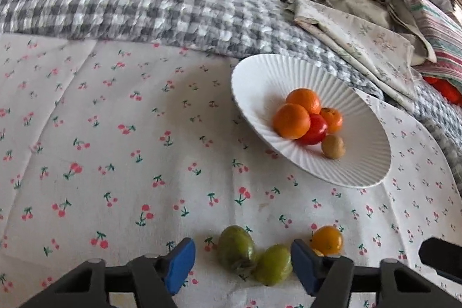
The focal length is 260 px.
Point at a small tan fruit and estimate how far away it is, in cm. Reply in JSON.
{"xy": [333, 146], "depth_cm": 26.9}
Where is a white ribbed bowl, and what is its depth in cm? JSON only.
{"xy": [364, 160], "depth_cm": 28.6}
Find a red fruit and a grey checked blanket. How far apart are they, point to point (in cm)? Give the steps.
Red fruit: at (314, 130), depth ≈ 27.5 cm
Grey checked blanket: at (135, 6), depth ≈ 28.4 cm
Difference in the image plane ≈ 29.9 cm
Depth difference = 28.4 − 27.5 = 0.9 cm
Straight-line distance = √(difference in the image plane² + depth difference²) = √(29.9² + 0.9²) = 29.9 cm
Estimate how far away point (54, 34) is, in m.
0.257
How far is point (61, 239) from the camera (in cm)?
15.8
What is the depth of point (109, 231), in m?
0.177
